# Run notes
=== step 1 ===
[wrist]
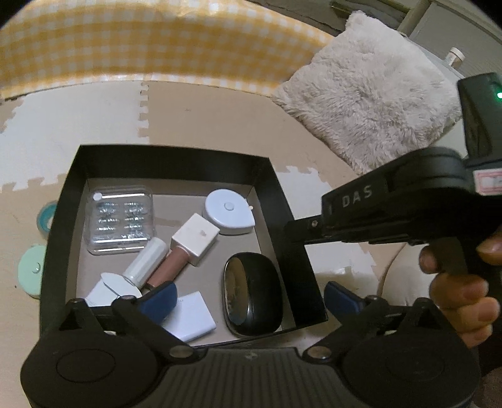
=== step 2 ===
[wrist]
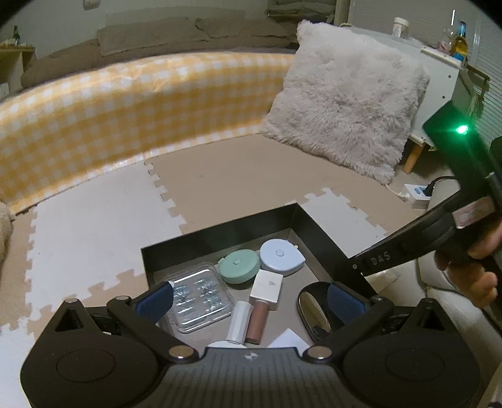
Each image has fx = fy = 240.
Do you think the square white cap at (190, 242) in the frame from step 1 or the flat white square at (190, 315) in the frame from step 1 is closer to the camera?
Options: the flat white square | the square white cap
the flat white square
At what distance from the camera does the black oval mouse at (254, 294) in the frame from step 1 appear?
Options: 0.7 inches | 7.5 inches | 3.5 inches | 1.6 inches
7.5 inches
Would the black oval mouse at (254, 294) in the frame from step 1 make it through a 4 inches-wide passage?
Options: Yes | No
Yes
